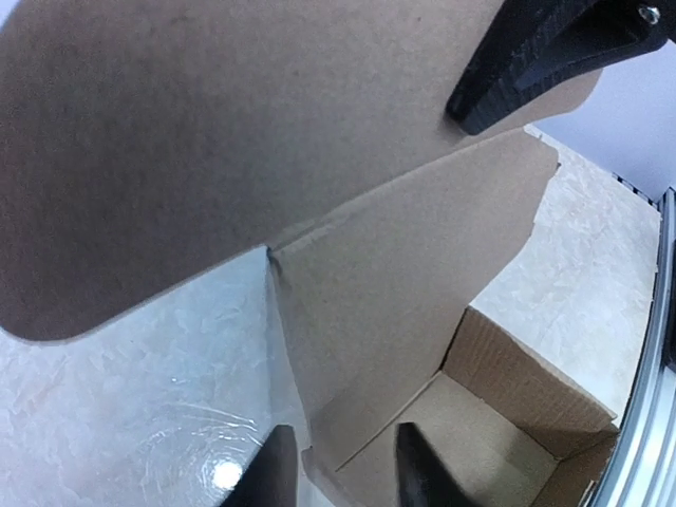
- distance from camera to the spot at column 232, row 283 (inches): 11
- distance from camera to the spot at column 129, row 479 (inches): 8
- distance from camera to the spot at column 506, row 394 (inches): 8
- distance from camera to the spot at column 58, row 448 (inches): 8
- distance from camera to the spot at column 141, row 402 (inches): 9
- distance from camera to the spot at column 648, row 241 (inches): 13
